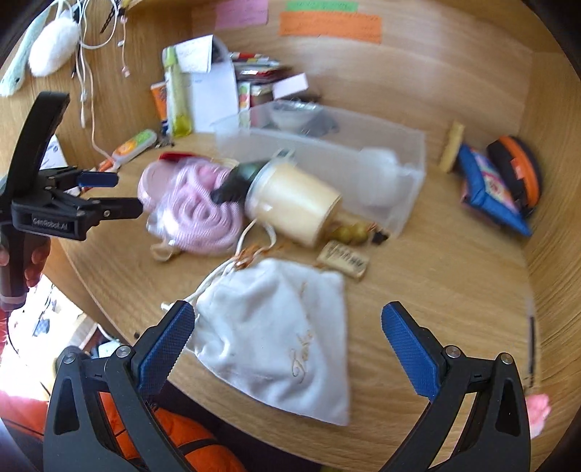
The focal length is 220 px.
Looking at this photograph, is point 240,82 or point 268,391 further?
point 240,82

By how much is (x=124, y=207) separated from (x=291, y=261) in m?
0.154

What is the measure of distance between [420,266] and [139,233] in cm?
30.2

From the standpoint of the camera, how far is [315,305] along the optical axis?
0.139 metres

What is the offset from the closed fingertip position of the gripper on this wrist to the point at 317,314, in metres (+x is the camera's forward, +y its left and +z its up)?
(0.007, -0.018, -0.010)

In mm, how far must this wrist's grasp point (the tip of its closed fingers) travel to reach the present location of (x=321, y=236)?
81

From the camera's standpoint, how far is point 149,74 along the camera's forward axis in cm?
33.6

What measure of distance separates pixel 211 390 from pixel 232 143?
260mm

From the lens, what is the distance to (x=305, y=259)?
19.7 cm

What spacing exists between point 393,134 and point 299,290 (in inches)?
11.03

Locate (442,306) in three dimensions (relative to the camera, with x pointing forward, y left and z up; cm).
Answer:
(15.8, -13.8, -5.8)

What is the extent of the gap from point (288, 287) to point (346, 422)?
9.6cm

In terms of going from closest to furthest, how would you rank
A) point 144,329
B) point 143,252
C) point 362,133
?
point 144,329 < point 143,252 < point 362,133

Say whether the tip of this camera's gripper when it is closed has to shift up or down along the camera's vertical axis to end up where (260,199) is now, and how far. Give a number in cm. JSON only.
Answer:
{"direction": "up", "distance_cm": 7.0}

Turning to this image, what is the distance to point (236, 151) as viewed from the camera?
0.264m

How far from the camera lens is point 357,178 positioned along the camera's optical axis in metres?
0.201

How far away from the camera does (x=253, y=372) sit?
0.104m

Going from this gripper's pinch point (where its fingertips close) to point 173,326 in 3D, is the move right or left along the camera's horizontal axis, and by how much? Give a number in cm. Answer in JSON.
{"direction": "left", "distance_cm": 4.9}

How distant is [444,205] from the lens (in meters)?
0.262

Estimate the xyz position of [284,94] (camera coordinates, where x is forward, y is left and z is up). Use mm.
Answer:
(358, 5, 275)

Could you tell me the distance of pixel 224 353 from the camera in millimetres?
106

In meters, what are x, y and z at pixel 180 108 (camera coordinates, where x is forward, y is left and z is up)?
(0.381, 0.230, 0.286)

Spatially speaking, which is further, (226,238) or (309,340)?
(226,238)

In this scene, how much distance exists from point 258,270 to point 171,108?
17.43 inches

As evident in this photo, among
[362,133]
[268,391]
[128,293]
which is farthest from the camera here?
[362,133]

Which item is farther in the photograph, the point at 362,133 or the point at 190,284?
the point at 362,133

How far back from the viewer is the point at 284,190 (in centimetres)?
17.5
